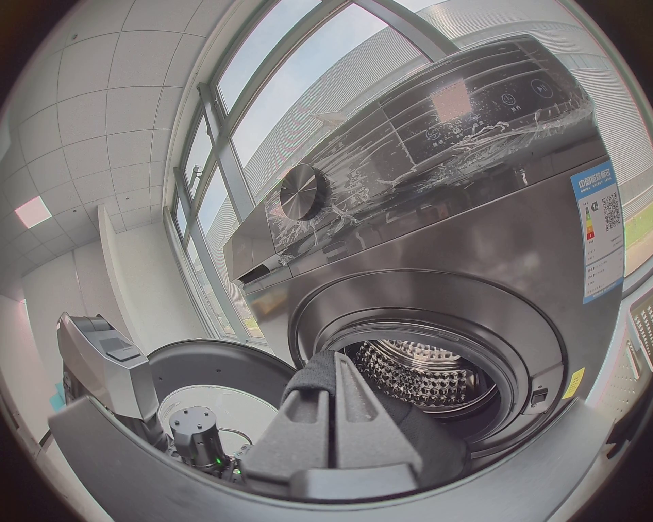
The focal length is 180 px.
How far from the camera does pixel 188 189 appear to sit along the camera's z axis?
2.058 m

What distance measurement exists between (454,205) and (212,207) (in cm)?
222.0

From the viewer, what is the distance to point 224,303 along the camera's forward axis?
213.3 centimetres

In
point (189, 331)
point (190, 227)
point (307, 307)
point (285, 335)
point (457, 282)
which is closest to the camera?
point (457, 282)

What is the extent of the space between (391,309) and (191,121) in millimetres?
2824

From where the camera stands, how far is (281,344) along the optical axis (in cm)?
34.3

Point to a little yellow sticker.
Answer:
(573, 382)

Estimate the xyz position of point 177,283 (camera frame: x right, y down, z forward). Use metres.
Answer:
(-2.654, 0.391, 2.520)

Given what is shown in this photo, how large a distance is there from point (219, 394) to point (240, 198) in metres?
1.298

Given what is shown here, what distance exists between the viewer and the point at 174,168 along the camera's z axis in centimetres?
200.9

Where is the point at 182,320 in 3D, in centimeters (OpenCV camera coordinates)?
(-249.8, 102.3, 243.2)

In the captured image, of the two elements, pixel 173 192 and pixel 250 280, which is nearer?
pixel 250 280

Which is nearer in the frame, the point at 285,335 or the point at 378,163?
the point at 378,163

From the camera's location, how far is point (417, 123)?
0.343 ft

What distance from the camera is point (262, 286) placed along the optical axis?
0.298m

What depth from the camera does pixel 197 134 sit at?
1520 mm

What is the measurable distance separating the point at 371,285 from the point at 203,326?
3.544m

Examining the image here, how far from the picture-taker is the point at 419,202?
0.125 metres
